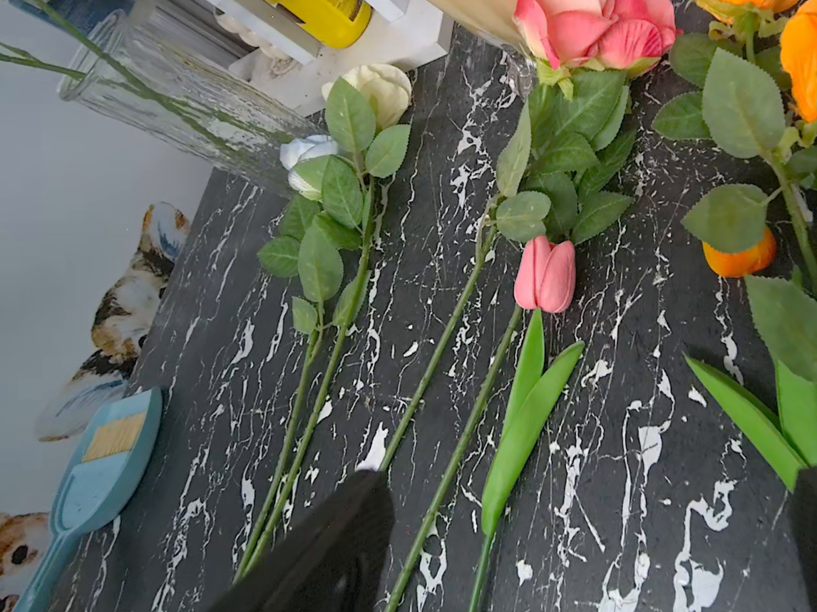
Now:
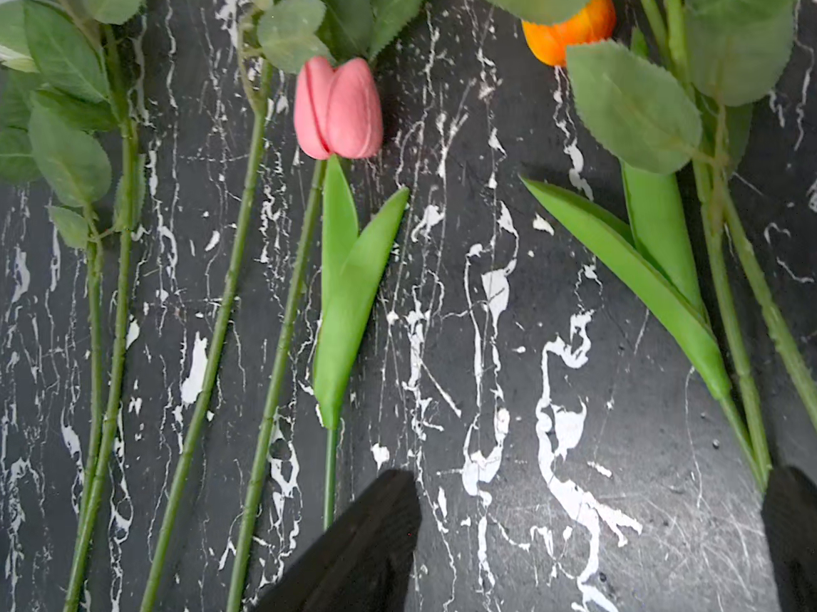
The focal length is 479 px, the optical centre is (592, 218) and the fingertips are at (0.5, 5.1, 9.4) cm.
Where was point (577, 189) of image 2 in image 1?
[729, 373]
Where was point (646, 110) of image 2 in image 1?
[805, 332]
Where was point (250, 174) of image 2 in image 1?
[459, 305]
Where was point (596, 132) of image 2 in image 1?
[768, 343]
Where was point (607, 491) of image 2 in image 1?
out of view
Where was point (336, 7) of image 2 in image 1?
[554, 200]
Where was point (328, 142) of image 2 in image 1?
[538, 299]
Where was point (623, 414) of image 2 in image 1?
[758, 585]
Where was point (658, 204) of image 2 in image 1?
[806, 405]
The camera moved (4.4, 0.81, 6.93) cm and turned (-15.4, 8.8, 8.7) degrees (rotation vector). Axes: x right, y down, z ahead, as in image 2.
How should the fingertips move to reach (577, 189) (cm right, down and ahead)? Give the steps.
In image 1: (729, 373)
Lens distortion: small
Corrected for the turn = (729, 373) rotated by (15.4, -8.8, -8.7) degrees = (659, 222)
Shift in x = 659 - 577 = 82 px
Pixels from centre = 659 - 592 = 67 px
Depth = (focal length * move right - pixels from centre * move ahead) / shift = (479 * 4.4 - 67 * 6.93) / 82 = (2107.6 - 464.31) / 82 = 1643.29 / 82 = 20.0 cm
Right of the camera = (x - centre x) * depth / focal length = (577 - 592) * 20.0 / 479 = -0.6 cm
Down from the camera = (y - centre y) * depth / focal length = (189 - 218) * 20.0 / 479 = -1.2 cm
Offset = (right, down, depth) - fingertips = (-0.6, -1.2, 20.0) - (0.5, 5.1, 9.4) = (-1.1, -6.3, 10.6) cm
Between the fingers? no
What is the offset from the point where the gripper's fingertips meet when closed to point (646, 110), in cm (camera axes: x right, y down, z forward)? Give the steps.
In image 1: (805, 332)
Lens distortion: small
Corrected for the turn = (805, 332) rotated by (15.4, -8.8, -8.7) degrees = (723, 173)
Shift in x = 723 - 646 = 77 px
Pixels from centre = 723 - 592 = 131 px
Depth = (focal length * move right - pixels from centre * move ahead) / shift = (479 * 4.4 - 131 * 6.93) / 77 = (2107.6 - 907.83) / 77 = 1199.77 / 77 = 15.6 cm
Right of the camera: about 1.8 cm
Down from the camera: about -3.3 cm
Offset = (right, down, depth) - fingertips = (1.8, -3.3, 15.6) - (0.5, 5.1, 9.4) = (1.3, -8.4, 6.2) cm
Between the fingers? no
